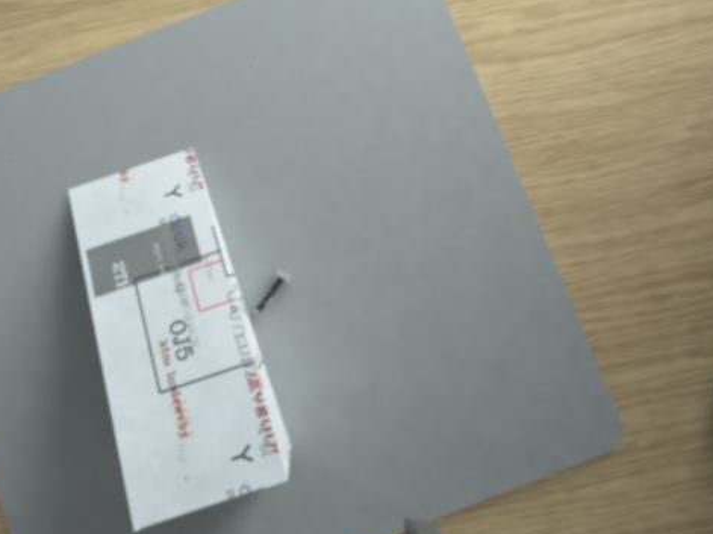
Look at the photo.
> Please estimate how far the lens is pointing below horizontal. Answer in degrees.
86°
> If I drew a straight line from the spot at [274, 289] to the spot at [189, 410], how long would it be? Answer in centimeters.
9.2 cm
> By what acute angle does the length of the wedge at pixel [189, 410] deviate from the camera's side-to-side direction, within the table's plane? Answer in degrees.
71°
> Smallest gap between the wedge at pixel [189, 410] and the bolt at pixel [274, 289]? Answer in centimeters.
0.6 cm
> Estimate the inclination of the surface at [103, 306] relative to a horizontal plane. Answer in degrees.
21°
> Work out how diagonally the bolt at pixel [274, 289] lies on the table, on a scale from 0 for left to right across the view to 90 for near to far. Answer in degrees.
53°
